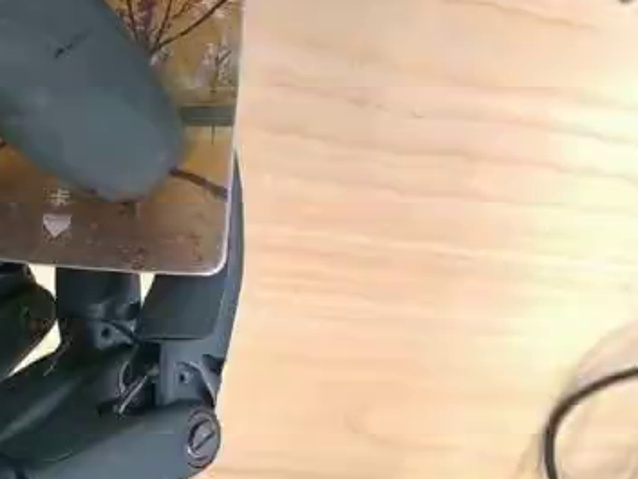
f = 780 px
Query: How far is the surface at 364,103 from where the picture was taken, in millimeters? Digits only.
Result: 259
Query: Compute the depth of the card near 185,2 in camera coordinates. Answer in millimeters. Digits only.
Result: 117
Query: nearer the camera? the surface at 443,91 or the surface at 174,28
Result: surface at 174,28
Query: how far apart the surface at 308,69 and the card near 185,2
Answer in millimeters. Digits only.
Result: 132
Query: How far is the surface at 309,118 from where the picture was taken, in millimeters? Digits only.
Result: 254
Query: If I'm looking through this camera, how far away is the surface at 308,69, in millimeters? Digits only.
Result: 247
